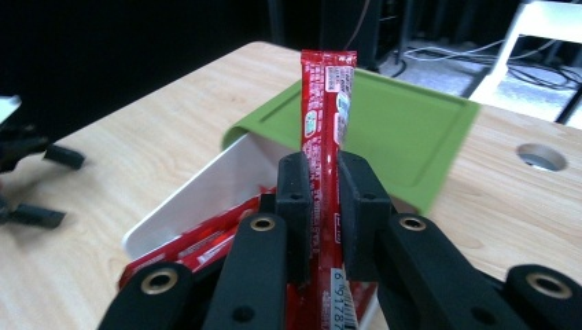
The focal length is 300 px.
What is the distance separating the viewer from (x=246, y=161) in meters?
0.238

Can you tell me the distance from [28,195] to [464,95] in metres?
1.728

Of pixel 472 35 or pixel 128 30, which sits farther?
pixel 472 35

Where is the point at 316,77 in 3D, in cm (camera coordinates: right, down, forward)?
(1.0, -3.4, 11.8)

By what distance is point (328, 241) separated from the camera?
0.085 meters

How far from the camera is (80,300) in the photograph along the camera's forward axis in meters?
0.263

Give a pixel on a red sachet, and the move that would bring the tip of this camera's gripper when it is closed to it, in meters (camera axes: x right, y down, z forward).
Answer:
[326, 116], offset (0.004, -0.024, -0.006)

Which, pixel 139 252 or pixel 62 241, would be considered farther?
pixel 62 241

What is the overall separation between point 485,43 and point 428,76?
51.4 centimetres

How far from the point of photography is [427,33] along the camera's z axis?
2.004m

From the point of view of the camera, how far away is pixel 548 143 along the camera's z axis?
37.1cm

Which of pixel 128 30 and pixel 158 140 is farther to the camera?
pixel 128 30

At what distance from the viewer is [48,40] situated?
0.648 meters

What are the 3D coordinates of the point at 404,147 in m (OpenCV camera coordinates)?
(0.074, -0.011, 0.193)

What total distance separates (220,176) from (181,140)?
23.1 centimetres

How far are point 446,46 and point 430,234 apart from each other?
224.9 cm

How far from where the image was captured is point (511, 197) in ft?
1.031

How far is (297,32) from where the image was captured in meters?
1.522
